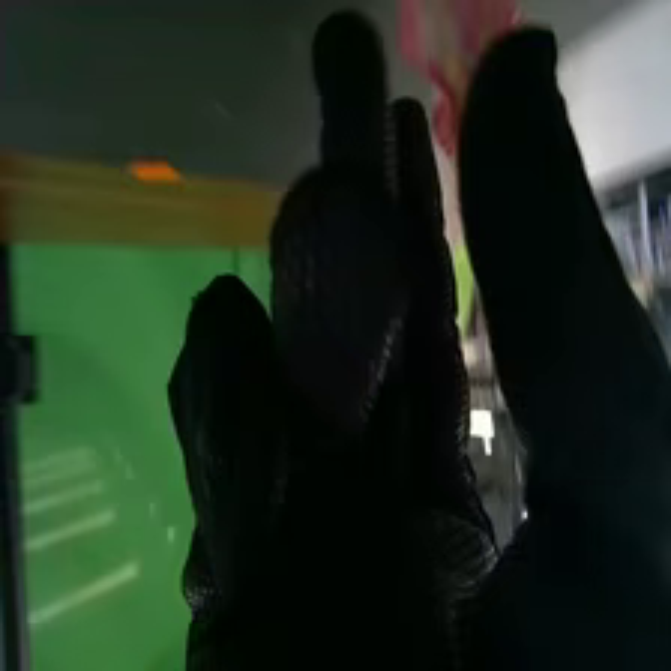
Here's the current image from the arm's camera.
- depth at the spot at x=169, y=486: 1.029 m
- the spot at x=79, y=504 depth: 0.864 m
- the spot at x=169, y=280 depth from viewpoint: 1.043 m
- point-to-point distance the spot at x=169, y=486–the spot at x=187, y=214: 0.922 m
- sensor-to-spot at x=145, y=82 distance: 0.137 m
